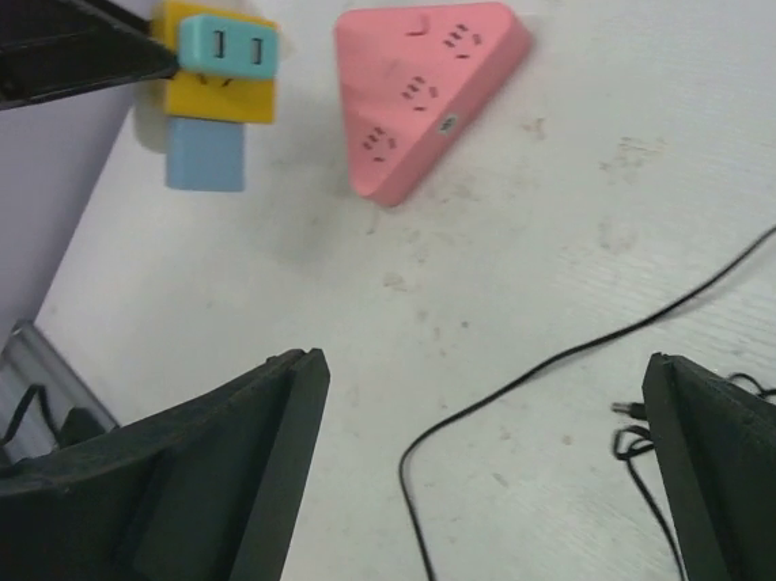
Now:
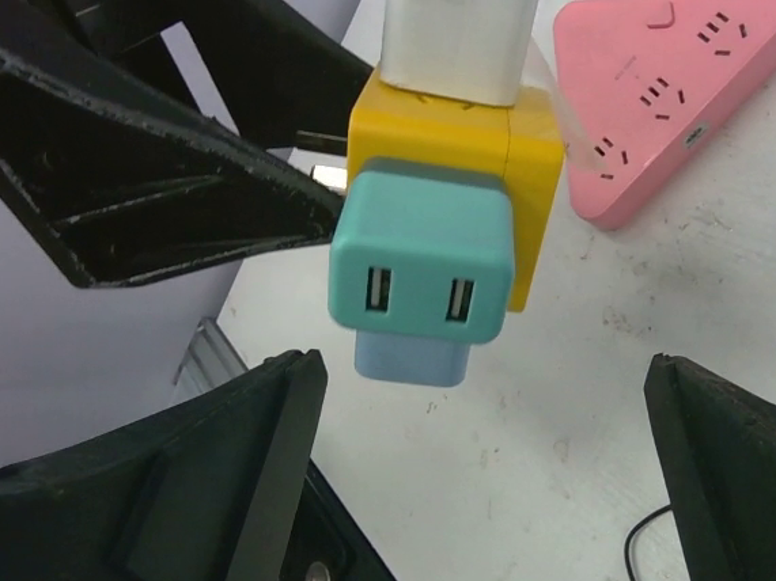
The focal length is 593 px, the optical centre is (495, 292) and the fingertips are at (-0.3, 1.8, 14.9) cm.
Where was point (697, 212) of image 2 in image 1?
[455, 188]
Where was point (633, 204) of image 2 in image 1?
[405, 183]
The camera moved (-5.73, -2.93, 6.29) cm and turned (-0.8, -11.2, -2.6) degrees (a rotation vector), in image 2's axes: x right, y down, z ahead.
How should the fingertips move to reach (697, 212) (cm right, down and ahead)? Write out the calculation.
Same point in image 1: (455, 188)
Lens distortion: small
Without the rotation = (455, 188) rotated by (0.8, 11.2, 2.6) degrees = (576, 180)
Parallax in x = 576 − 697 = -121 px
Pixels from centre = 576 − 495 = 81 px
Depth = (focal length × move right − pixels from centre × move ahead) ÷ parallax = (593 × (-5.73) − 81 × 6.29) ÷ (-121) = (-3397.89 − 509.49) ÷ (-121) = -3907.38 ÷ (-121) = 32.3 cm
Right of the camera = (x − centre x) × depth ÷ focal length = (697 − 495) × 32.3 ÷ 593 = 11.0 cm
Down from the camera = (y − centre y) × depth ÷ focal length = (212 − 292) × 32.3 ÷ 593 = -4.4 cm
From the fingertips = (right, down, depth) − fingertips = (11.0, -4.4, 32.3) − (-0.3, 1.8, 14.9) = (11.3, -6.2, 17.4) cm
Between the fingers? no
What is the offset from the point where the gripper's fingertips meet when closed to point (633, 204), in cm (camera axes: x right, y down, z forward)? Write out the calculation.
Same point in image 1: (405, 183)
Lens distortion: small
Without the rotation = (405, 183) rotated by (0.8, 11.2, 2.6) degrees = (527, 174)
Parallax in x = 527 − 633 = -106 px
Pixels from centre = 527 − 495 = 32 px
Depth = (focal length × move right − pixels from centre × move ahead) ÷ parallax = (593 × (-5.73) − 32 × 6.29) ÷ (-106) = (-3397.89 − 201.28) ÷ (-106) = -3599.17 ÷ (-106) = 34.0 cm
Right of the camera = (x − centre x) × depth ÷ focal length = (633 − 495) × 34.0 ÷ 593 = 7.9 cm
Down from the camera = (y − centre y) × depth ÷ focal length = (204 − 292) × 34.0 ÷ 593 = -5.0 cm
From the fingertips = (right, down, depth) − fingertips = (7.9, -5.0, 34.0) − (-0.3, 1.8, 14.9) = (8.2, -6.8, 19.1) cm
Between the fingers? no
